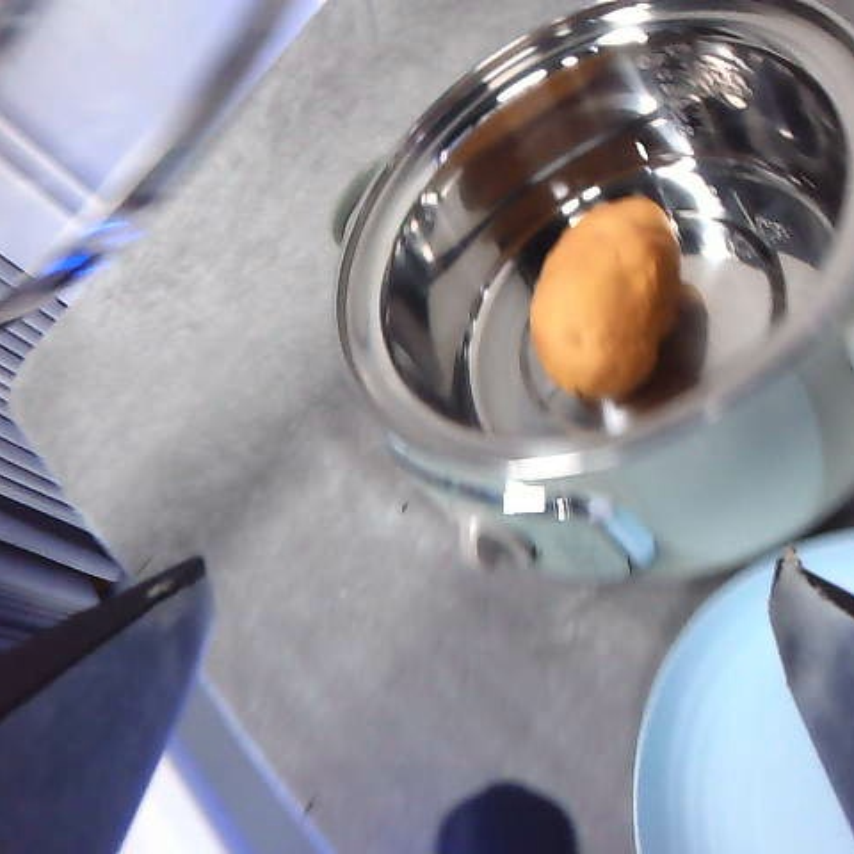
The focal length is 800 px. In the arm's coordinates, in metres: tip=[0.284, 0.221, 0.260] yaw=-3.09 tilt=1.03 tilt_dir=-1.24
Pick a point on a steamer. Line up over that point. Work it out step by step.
Steamer: at (748, 481)
Going straight down, the gripper lands at: (740, 810)
Error right in the picture ≈ 0.033 m
Error up in the picture ≈ 0.094 m
Picture right, in the arm's axes = (cos(yaw), sin(yaw)) = (cos(-3.09), sin(-3.09)) = (-0.999, -0.052)
Picture up, in the arm's axes = (-sin(yaw), cos(yaw)) = (0.052, -0.999)
Move = error right × picture right + error up × picture up = 0.033 × (-0.999, -0.052) + 0.094 × (0.052, -0.999) = (-0.028, -0.096) m
New position = tip + move = (0.284, 0.221) + (-0.028, -0.096) = (0.256, 0.125) m
Distance to move = √((-0.028)² + (-0.096)²) = 0.100 m
Already lined up (within 0.02 m)? 0.100 ≥ 0.02, so no
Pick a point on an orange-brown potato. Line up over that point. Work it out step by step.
Orange-brown potato: at (604, 294)
Going straight down, the gripper lands at: (740, 810)
Error right in the picture ≈ -0.009 m
Error up in the picture ≈ 0.186 m
Picture right, in the arm's axes = (cos(yaw), sin(yaw)) = (cos(-3.09), sin(-3.09)) = (-0.999, -0.052)
Picture up, in the arm's axes = (-sin(yaw), cos(yaw)) = (0.052, -0.999)
Move = error right × picture right + error up × picture up = -0.009 × (-0.999, -0.052) + 0.186 × (0.052, -0.999) = (0.019, -0.185) m
New position = tip + move = (0.284, 0.221) + (0.019, -0.185) = (0.303, 0.036) m
Distance to move = √(0.019² + (-0.185)²) = 0.186 m
Already lined up (within 0.02 m)? 0.186 ≥ 0.02, so no
